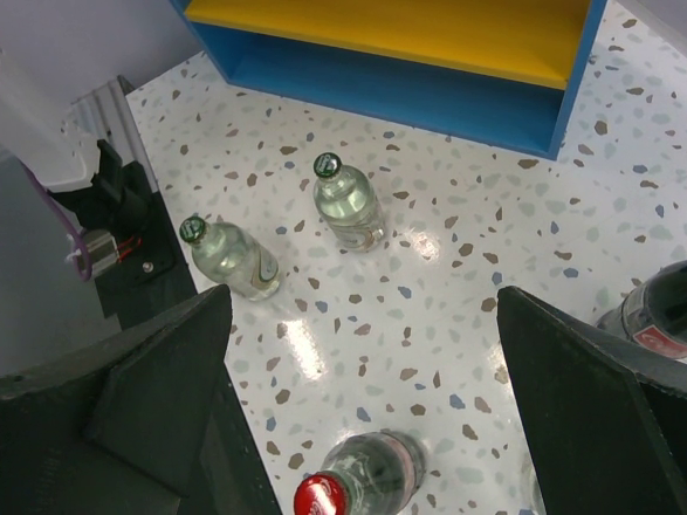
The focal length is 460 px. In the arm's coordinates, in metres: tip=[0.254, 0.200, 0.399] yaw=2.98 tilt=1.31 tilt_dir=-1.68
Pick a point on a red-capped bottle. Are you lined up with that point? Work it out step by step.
Red-capped bottle: pixel (372, 473)
Going straight down, the gripper lands at: (437, 403)
Error right in the image ≈ -0.030 m
Error up in the image ≈ -0.060 m
Image right, in the arm's axes = (cos(yaw), sin(yaw)) = (cos(2.98), sin(2.98)) = (-0.987, 0.161)
Image up, in the arm's axes = (-sin(yaw), cos(yaw)) = (-0.161, -0.987)
Move = error right · image right + error up · image up = -0.030 · (-0.987, 0.161) + (-0.060) · (-0.161, -0.987) = (0.039, 0.054) m
New position = tip + move = (0.254, 0.200) + (0.039, 0.054) = (0.293, 0.254) m
Distance to move = √(0.039² + 0.054²) = 0.067 m
Lined up (within 0.02 m)? 0.067 ≥ 0.02, so no
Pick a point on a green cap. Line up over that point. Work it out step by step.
Green cap: pixel (192, 228)
Going straight down, the gripper lands at: (437, 403)
Error right in the image ≈ -0.211 m
Error up in the image ≈ 0.146 m
Image right, in the arm's axes = (cos(yaw), sin(yaw)) = (cos(2.98), sin(2.98)) = (-0.987, 0.161)
Image up, in the arm's axes = (-sin(yaw), cos(yaw)) = (-0.161, -0.987)
Move = error right · image right + error up · image up = -0.211 · (-0.987, 0.161) + 0.146 · (-0.161, -0.987) = (0.185, -0.178) m
New position = tip + move = (0.254, 0.200) + (0.185, -0.178) = (0.439, 0.022) m
Distance to move = √(0.185² + (-0.178)²) = 0.257 m
Lined up already (within 0.02 m)? 0.257 ≥ 0.02, so no
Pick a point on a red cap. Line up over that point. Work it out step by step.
Red cap: pixel (320, 494)
Going straight down, the gripper lands at: (437, 403)
Error right in the image ≈ -0.044 m
Error up in the image ≈ -0.066 m
Image right, in the arm's axes = (cos(yaw), sin(yaw)) = (cos(2.98), sin(2.98)) = (-0.987, 0.161)
Image up, in the arm's axes = (-sin(yaw), cos(yaw)) = (-0.161, -0.987)
Move = error right · image right + error up · image up = -0.044 · (-0.987, 0.161) + (-0.066) · (-0.161, -0.987) = (0.054, 0.058) m
New position = tip + move = (0.254, 0.200) + (0.054, 0.058) = (0.308, 0.258) m
Distance to move = √(0.054² + 0.058²) = 0.079 m
Lined up already (within 0.02 m)? 0.079 ≥ 0.02, so no
